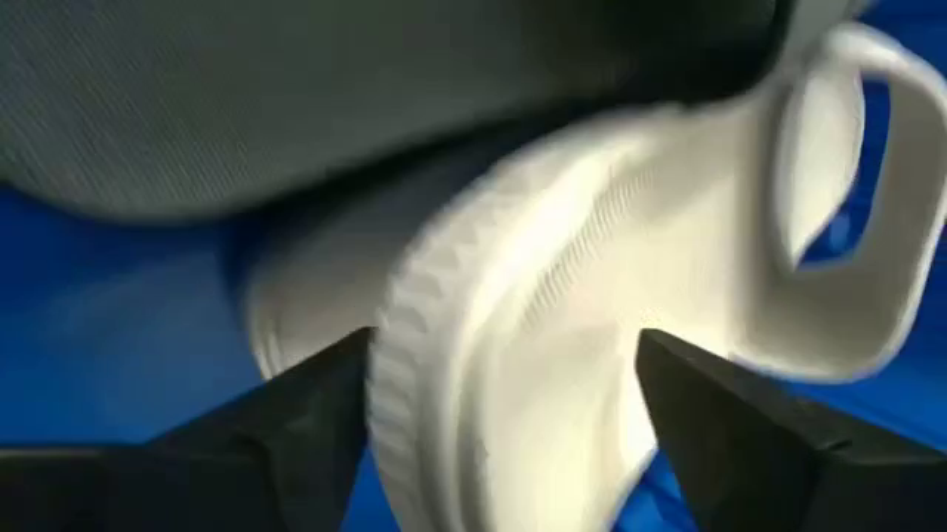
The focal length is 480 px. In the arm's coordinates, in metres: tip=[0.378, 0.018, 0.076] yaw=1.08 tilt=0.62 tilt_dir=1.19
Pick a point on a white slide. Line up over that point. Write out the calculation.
White slide: at (637, 226)
Where the gripper would land: (520, 354)
Gap right in the image: about 0.038 m
Gap up in the image: about 0.025 m
Image right, in the arm's axes = (cos(yaw), sin(yaw)) = (cos(1.08), sin(1.08)) = (0.471, 0.882)
Image up, in the arm's axes = (-sin(yaw), cos(yaw)) = (-0.882, 0.471)
Move = gap right * image right + gap up * image up = 0.038 * (0.471, 0.882) + 0.025 * (-0.882, 0.471) = (-0.004, 0.045) m
Target = tip + move = (0.378, 0.018) + (-0.004, 0.045) = (0.374, 0.063) m
Distance to move = sqrt((-0.004)^2 + 0.045^2) = 0.045 m
Lined up already (within 0.02 m)? 0.045 >= 0.02, so no
